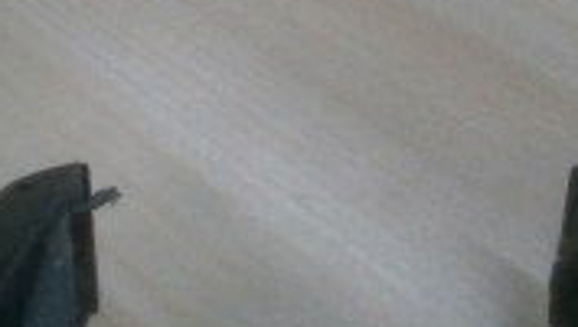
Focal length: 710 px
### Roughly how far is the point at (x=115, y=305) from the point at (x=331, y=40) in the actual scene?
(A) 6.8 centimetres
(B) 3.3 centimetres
A

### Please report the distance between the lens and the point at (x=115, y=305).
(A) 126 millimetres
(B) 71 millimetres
A

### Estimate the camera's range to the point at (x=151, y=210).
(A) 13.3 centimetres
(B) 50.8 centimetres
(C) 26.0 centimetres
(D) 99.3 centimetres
A

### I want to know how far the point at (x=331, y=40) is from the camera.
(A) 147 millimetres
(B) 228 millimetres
A

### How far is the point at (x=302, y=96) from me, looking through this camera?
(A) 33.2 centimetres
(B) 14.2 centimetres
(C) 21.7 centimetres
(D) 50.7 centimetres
B

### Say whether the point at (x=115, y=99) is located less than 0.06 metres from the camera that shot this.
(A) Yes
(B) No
B

